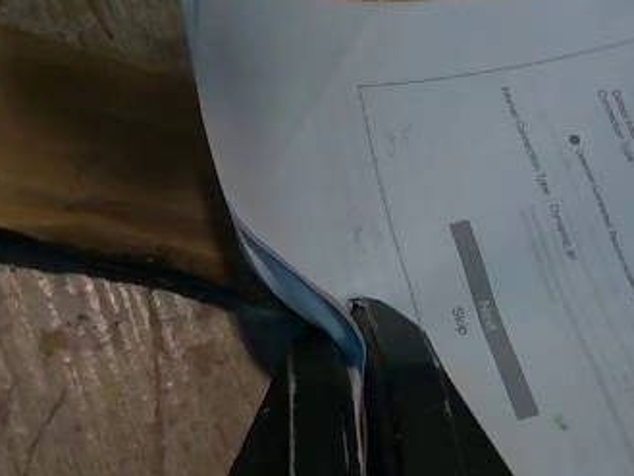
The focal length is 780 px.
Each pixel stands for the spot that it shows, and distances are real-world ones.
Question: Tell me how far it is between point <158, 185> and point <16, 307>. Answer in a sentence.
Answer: Point <16, 307> lies at a distance from point <158, 185> of about 2.7 cm.

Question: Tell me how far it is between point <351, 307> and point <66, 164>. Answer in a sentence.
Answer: Point <66, 164> lies at a distance from point <351, 307> of about 4.8 cm.

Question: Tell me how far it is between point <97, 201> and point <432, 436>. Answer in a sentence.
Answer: Point <432, 436> lies at a distance from point <97, 201> of about 6.2 cm.

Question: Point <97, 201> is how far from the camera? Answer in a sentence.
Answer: Point <97, 201> lies at roughly 11.5 cm from the camera.

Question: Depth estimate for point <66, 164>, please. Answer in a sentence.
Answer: Point <66, 164> lies at roughly 11.7 cm from the camera.

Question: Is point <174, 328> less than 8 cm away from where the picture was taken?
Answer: no

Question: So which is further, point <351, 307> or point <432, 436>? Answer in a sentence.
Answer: Checking point <351, 307> against point <432, 436>, the farther from the camera turns out to be point <351, 307>.

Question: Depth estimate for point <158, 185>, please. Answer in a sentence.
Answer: From the lens, point <158, 185> is about 11.8 cm away.

